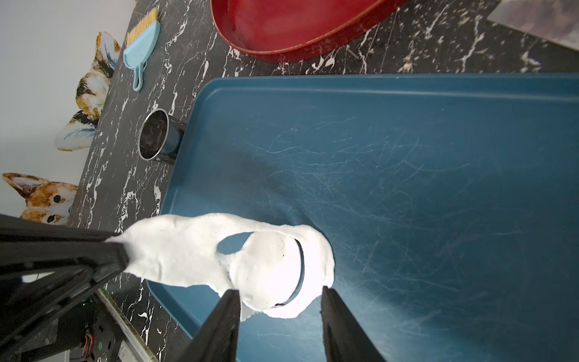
- the dough near (175, 250) horizontal side vs hand: left
- the metal cup near (158, 134) horizontal side vs hand: left
- the round dumpling wrapper near (266, 269) horizontal side vs hand: left
- forward reach from fingertips to the round dumpling wrapper near (266, 269) (mm): 64
- Wrist image vertical direction from the tool axis for the metal cup near (158, 134): up
- fingers to the metal cup near (158, 134) forward along the gripper's pointing direction (mm): 226
